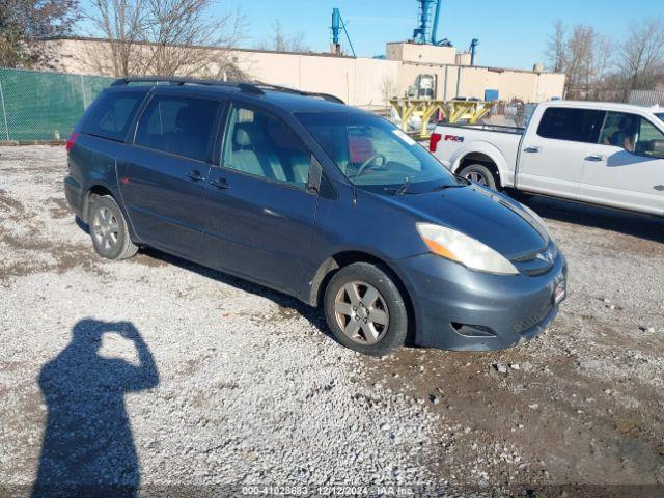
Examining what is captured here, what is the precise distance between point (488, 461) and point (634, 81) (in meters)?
56.7

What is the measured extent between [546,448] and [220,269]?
9.54 feet

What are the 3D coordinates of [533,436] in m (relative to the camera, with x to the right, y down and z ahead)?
(1.19, 1.11, 3.26)

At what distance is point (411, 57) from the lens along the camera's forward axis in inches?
1964

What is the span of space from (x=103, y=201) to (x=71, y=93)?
42.5 ft

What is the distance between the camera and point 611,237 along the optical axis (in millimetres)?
7906

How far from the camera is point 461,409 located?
3.51 meters

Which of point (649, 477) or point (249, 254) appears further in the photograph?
point (249, 254)

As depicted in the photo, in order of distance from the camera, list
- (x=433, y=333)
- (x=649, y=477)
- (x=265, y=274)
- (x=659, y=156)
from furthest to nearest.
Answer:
(x=659, y=156) > (x=265, y=274) > (x=433, y=333) > (x=649, y=477)

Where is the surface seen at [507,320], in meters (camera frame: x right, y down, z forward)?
(1.17, 0.47, 3.68)

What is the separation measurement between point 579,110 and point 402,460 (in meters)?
6.91

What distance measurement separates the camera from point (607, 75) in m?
53.8

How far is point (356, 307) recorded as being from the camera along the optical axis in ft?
13.2

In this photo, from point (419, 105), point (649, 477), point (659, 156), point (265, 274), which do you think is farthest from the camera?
point (419, 105)

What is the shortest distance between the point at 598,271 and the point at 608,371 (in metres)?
2.60

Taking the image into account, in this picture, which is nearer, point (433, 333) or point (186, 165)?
point (433, 333)

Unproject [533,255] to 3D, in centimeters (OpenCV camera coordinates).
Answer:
(146, 5, 399)

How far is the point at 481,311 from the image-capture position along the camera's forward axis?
11.8ft

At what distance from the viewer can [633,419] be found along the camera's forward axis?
3453mm

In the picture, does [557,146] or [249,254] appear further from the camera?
[557,146]

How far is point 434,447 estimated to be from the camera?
3.14 meters

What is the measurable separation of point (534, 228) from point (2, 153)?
13.2 m

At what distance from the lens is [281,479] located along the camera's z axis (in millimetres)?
2832
